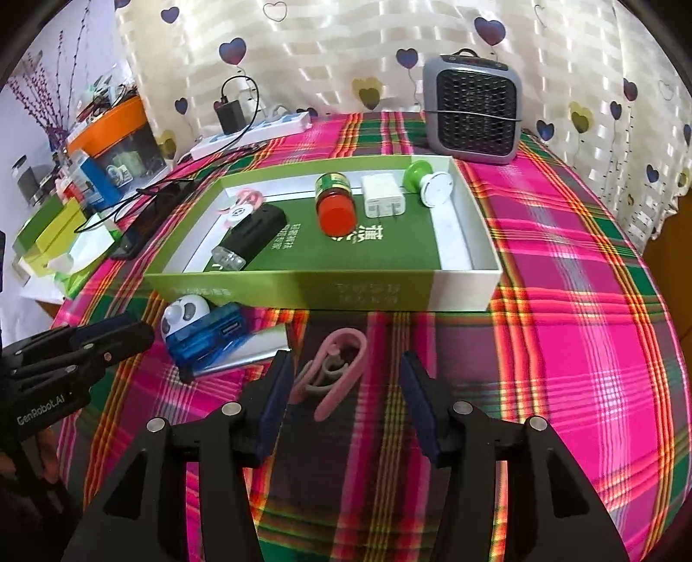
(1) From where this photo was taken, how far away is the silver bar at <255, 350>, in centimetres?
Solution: 14.3
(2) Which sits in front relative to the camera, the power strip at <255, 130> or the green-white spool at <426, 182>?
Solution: green-white spool
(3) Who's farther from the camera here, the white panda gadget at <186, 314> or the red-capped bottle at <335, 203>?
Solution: red-capped bottle
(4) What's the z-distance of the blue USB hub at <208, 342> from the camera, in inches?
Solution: 5.5
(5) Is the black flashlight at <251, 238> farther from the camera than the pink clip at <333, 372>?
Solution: yes
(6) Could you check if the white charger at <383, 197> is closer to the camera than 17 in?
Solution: yes
